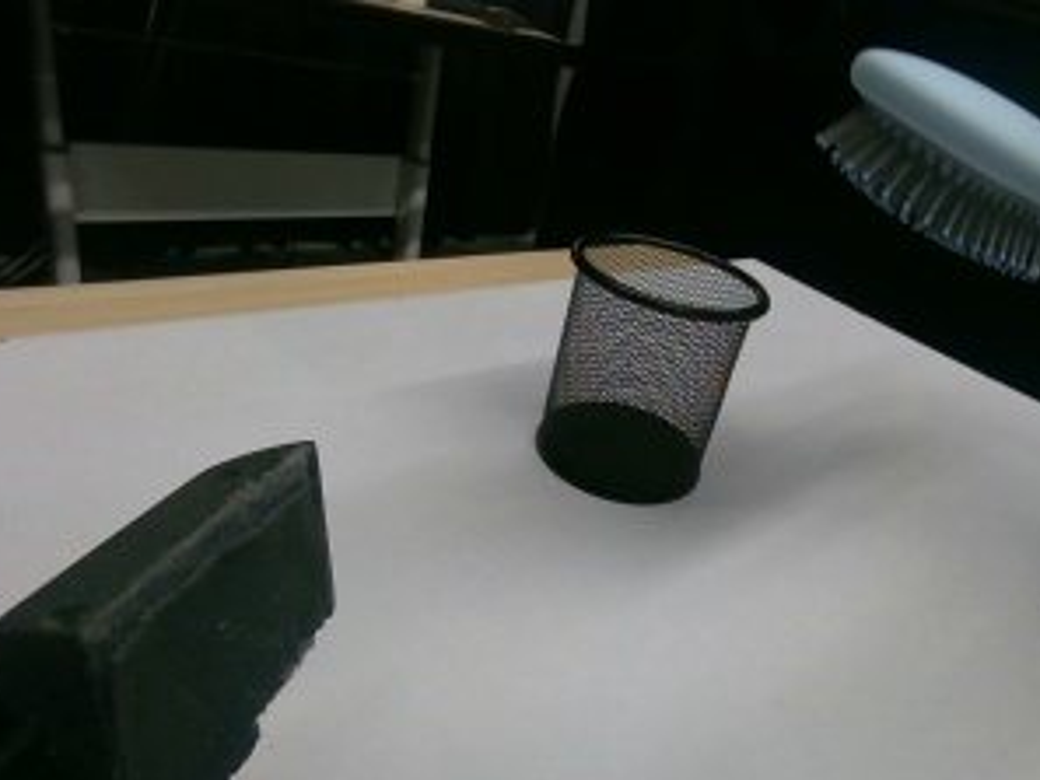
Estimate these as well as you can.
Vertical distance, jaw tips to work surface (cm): 14.5
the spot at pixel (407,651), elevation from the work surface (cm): 0.0
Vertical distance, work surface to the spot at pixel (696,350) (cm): 8.1
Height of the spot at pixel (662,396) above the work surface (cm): 5.7
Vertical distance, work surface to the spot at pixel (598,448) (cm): 2.4
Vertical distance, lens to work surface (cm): 20.4
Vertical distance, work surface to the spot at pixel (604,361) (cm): 6.4
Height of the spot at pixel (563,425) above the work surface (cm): 2.4
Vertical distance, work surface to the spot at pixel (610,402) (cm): 4.7
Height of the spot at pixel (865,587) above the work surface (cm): 0.0
